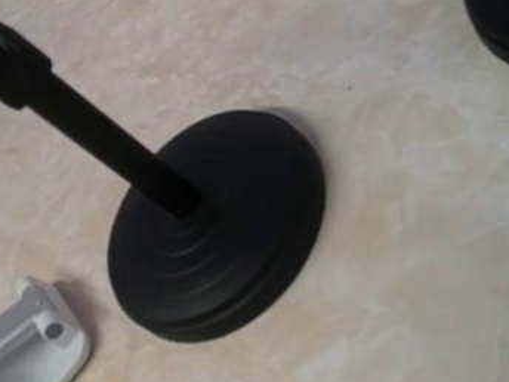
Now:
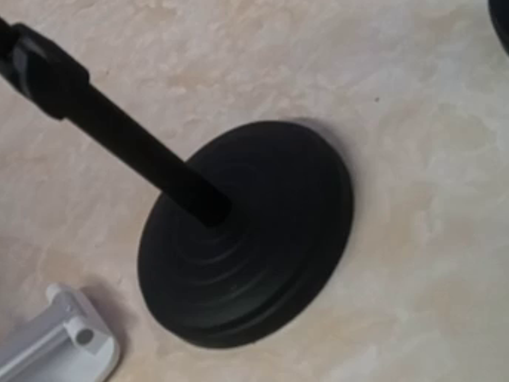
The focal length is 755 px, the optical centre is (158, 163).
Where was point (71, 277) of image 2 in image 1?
[43, 270]
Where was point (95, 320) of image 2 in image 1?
[65, 314]
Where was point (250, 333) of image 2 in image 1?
[220, 327]
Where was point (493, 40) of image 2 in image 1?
[467, 28]
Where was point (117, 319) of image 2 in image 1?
[88, 312]
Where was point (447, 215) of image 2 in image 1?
[420, 206]
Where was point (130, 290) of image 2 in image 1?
[101, 283]
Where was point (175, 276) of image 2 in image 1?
[144, 269]
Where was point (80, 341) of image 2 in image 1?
[49, 335]
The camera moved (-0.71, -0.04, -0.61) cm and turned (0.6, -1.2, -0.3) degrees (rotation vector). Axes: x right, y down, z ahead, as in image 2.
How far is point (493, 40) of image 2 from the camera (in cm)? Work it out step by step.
Match in image 1: (467, 28)
Lens distortion: too large to triangulate
Estimated depth ~ 30.6 cm
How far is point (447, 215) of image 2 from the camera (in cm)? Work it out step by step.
Match in image 1: (420, 206)
Lens distortion: too large to triangulate
Estimated depth ~ 27.8 cm
